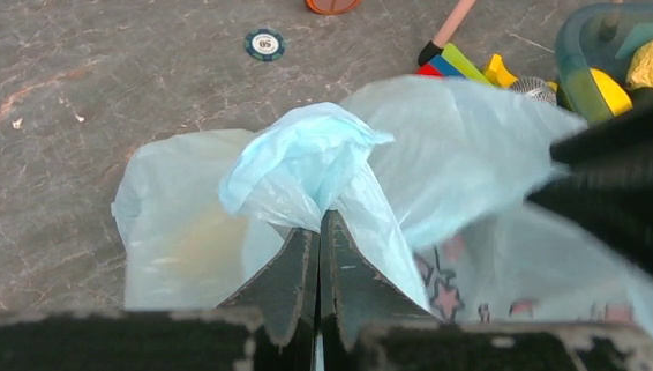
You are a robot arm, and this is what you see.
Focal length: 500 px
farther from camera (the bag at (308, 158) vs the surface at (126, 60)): the surface at (126, 60)
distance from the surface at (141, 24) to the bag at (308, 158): 40.2 centimeters
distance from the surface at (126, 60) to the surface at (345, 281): 42.8 centimeters
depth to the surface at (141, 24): 47.4 centimeters
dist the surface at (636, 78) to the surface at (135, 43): 51.7 centimeters
